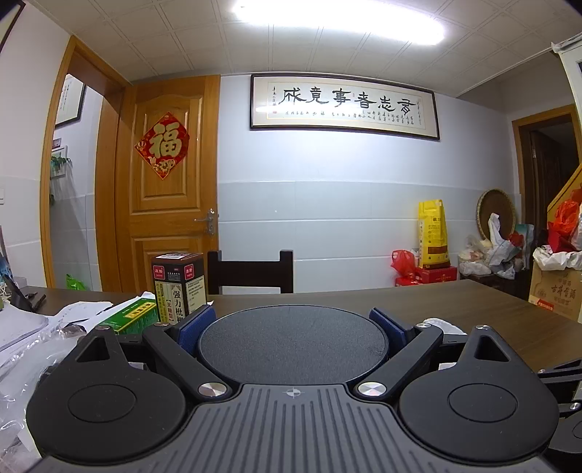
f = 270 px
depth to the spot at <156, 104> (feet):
5.5
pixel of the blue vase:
No blue vase in view
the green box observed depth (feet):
1.3
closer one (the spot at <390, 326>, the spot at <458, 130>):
spot at <390, 326>
